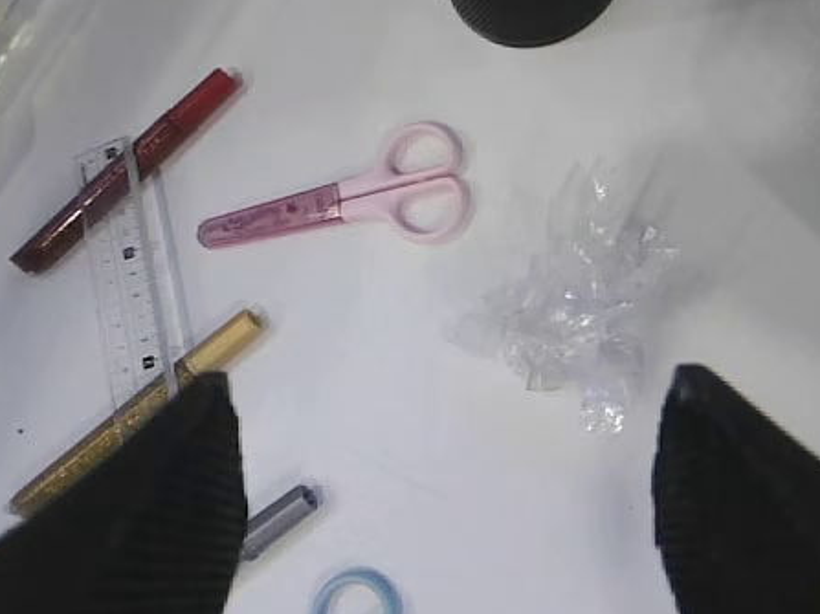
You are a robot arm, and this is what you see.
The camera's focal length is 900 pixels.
[request] Should the hand be moved left or right to match up with the crumpled plastic sheet seen at (567,305)?
[reply] right
[request] If the end effector travels 47 centimetres straight along where it's pointed, does it stop short of the crumpled plastic sheet seen at (567,305)?
[reply] No
